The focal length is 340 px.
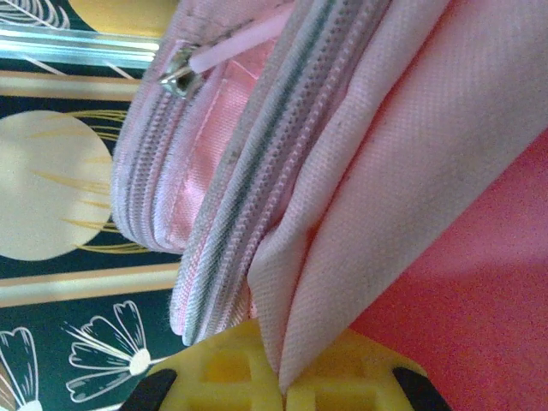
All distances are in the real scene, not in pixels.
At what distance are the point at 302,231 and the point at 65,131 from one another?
0.658 metres

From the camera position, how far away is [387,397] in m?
0.055

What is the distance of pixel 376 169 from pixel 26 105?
2.309 feet

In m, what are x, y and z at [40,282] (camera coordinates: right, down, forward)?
(-0.374, 0.119, 0.538)

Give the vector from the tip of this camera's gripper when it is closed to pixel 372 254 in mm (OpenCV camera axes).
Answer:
(15, -26, -34)

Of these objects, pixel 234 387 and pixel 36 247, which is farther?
pixel 36 247

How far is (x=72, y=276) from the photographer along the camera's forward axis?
0.553 m

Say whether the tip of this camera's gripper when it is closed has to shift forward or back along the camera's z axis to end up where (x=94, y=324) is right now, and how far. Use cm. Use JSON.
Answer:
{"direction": "forward", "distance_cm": 45.6}

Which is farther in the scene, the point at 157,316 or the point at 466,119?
the point at 157,316

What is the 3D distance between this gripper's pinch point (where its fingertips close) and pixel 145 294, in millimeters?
547

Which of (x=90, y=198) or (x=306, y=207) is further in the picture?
(x=90, y=198)

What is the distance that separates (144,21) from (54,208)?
356 mm

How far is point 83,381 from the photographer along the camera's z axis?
20.83 inches

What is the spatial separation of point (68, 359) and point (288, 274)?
610mm

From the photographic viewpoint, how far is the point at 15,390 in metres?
0.502

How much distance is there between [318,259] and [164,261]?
1.897 feet

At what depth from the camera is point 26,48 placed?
580 mm

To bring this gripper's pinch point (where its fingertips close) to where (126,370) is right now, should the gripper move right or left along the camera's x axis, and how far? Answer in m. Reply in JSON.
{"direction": "left", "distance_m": 0.244}

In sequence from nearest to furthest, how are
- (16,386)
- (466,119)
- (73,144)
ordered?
(466,119) → (16,386) → (73,144)

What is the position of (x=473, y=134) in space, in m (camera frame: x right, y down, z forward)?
(0.031, -0.012, 0.052)

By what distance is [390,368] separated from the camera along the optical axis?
0.206 feet

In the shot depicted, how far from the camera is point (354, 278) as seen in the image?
6.0 cm

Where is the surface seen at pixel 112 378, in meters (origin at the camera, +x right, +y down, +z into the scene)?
(-0.261, 0.274, 0.542)

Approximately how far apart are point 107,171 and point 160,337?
11.99 inches

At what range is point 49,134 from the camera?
580 millimetres

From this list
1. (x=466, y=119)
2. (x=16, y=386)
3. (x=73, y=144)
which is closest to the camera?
(x=466, y=119)

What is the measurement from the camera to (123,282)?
0.574 metres
